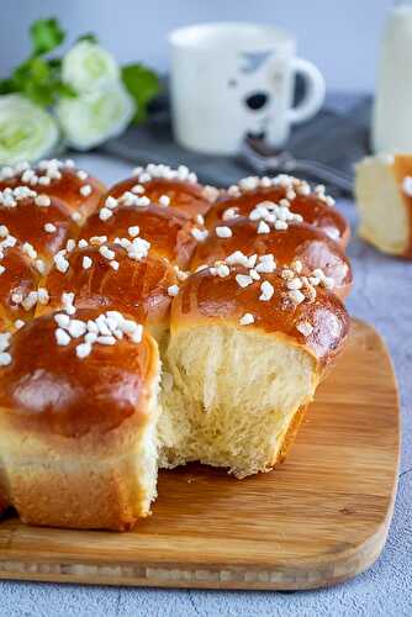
From the look of it, the white ceramic mug at <237, 85> is 0.934 m from the camera.
The white rose at <95, 116> lies at roughly 0.962 m from the camera.
Straight-line distance, the white rose at <95, 116> to the mug handle at <310, 93>: 0.152 m.
Checking the surface at <191, 41> against the surface at <304, 444>, the farther from the camera turns out to be the surface at <191, 41>.
